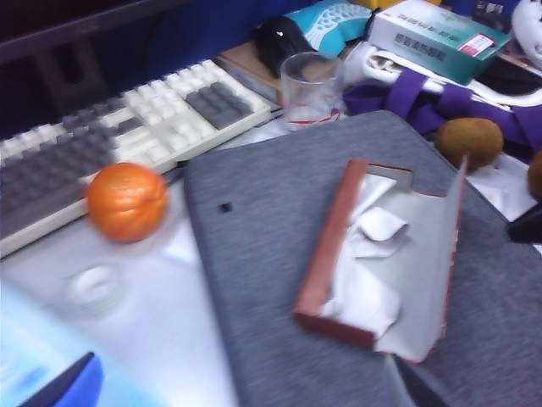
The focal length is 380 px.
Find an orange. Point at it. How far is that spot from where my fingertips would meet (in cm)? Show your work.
Where the fingertips would meet: pixel (240, 358), depth ≈ 9.5 cm
Orange: pixel (127, 194), depth ≈ 35.6 cm
Forward = object depth − fingertip depth = 35.6 − 9.5 = 26.1 cm
Right of the fingertips ≈ -13.0 cm
Down from the fingertips ≈ -4.7 cm
Total distance = √(forward² + right² + down²) = √(26.1² + (-13.0)² + (-4.7)²) = 29.5 cm
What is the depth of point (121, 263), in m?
0.38
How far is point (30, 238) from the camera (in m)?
0.38
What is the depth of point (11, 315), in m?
0.29
